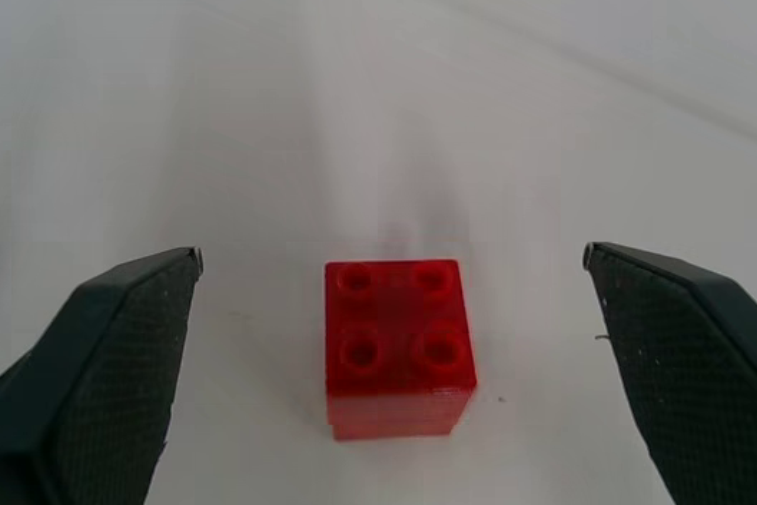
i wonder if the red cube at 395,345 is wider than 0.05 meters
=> no
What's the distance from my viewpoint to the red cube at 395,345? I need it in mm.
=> Around 116 millimeters.
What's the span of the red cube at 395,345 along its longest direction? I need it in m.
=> Maybe 0.043 meters.
